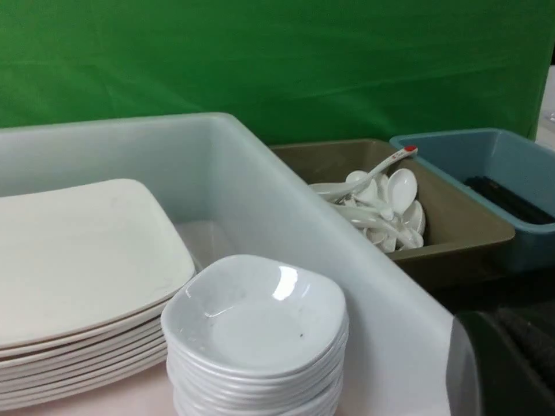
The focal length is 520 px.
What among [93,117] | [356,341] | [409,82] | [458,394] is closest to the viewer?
[458,394]

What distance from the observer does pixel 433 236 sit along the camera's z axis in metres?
0.682

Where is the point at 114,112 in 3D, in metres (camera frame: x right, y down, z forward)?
(-0.194, -0.114, 0.633)

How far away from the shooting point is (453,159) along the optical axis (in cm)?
84.8

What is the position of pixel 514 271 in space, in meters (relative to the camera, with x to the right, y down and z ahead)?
(0.291, 0.078, 0.633)

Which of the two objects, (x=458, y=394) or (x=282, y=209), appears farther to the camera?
(x=282, y=209)

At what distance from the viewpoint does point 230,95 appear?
676 mm

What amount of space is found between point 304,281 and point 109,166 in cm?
31.8

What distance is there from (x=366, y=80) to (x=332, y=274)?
1.275ft

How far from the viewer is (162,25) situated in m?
0.605

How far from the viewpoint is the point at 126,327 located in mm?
417

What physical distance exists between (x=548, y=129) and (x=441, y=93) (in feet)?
1.539

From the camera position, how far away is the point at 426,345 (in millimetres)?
341

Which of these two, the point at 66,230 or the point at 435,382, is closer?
the point at 435,382

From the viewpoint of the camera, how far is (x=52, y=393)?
0.414 meters

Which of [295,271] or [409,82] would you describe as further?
[409,82]

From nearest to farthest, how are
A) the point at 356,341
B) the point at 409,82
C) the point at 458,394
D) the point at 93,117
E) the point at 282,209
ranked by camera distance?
the point at 458,394 < the point at 356,341 < the point at 282,209 < the point at 93,117 < the point at 409,82

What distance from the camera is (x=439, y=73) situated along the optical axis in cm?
78.3

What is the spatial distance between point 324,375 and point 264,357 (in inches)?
1.89

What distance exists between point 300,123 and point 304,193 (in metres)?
0.279

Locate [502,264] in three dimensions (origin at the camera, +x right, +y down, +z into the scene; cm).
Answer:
(27.2, 6.9, 62.4)

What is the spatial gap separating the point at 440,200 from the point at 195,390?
435 mm

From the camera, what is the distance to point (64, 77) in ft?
1.955
